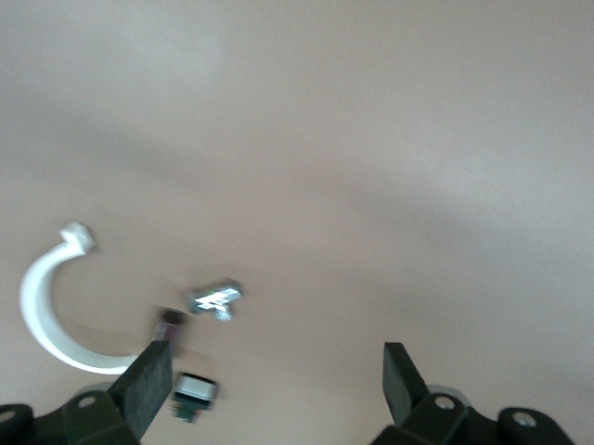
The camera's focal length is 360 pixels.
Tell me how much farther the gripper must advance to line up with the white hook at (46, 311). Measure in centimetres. That'd be 24.9 centimetres.
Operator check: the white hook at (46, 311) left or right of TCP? Left for the white hook at (46, 311).
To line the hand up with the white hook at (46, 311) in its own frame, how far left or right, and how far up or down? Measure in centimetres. You'd move 28.7 centimetres to the left and 5.9 centimetres down.
